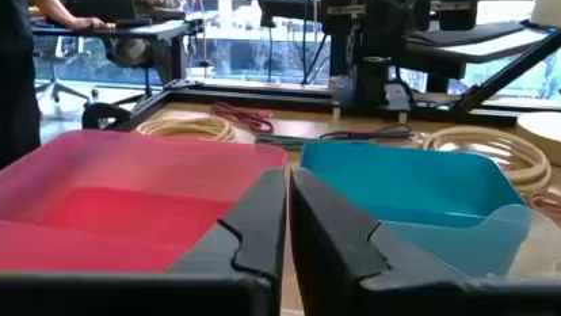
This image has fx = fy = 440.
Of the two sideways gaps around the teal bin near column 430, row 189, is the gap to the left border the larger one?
yes
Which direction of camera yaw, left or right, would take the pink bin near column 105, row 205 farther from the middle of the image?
right
